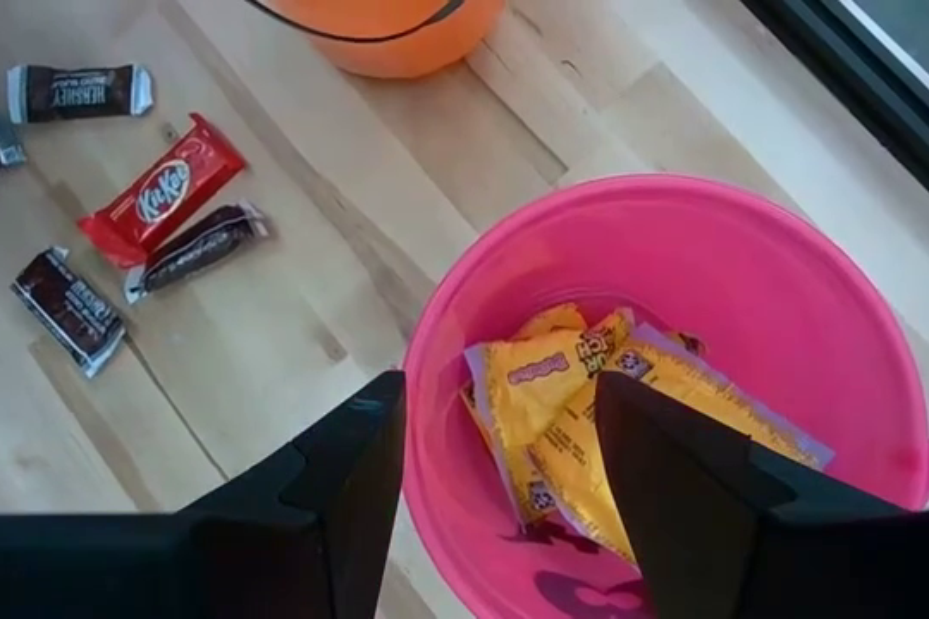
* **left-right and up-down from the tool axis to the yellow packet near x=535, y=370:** Right by 2cm, down by 5cm
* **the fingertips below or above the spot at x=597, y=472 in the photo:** Above
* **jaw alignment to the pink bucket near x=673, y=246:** Right by 6cm, up by 1cm
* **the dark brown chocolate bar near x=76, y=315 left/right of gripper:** Left
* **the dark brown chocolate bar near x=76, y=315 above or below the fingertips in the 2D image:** Above
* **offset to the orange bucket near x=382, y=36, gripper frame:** Left by 4cm, up by 8cm, forward by 13cm
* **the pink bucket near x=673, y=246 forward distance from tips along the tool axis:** 9cm
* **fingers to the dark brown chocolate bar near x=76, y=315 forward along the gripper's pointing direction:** 17cm
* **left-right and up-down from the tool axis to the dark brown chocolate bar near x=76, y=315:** Left by 21cm, down by 5cm
